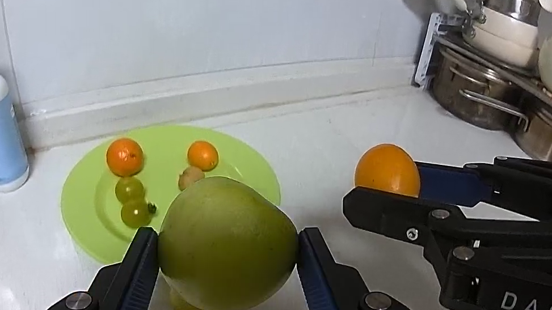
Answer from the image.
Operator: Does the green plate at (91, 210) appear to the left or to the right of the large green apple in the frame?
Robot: left
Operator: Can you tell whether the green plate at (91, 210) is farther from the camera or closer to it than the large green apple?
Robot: farther
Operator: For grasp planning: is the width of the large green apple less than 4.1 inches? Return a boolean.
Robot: true
